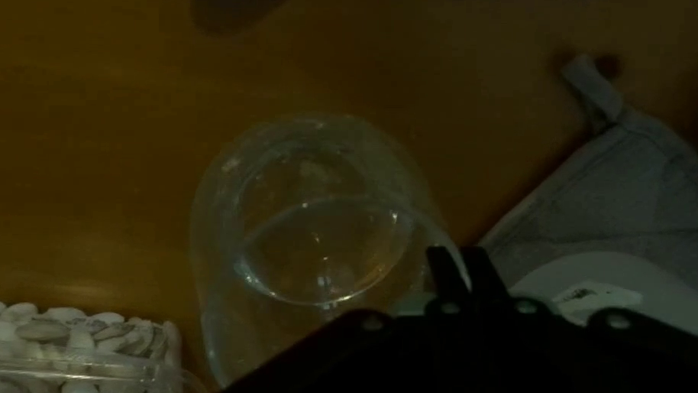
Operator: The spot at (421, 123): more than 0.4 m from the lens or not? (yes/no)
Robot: no
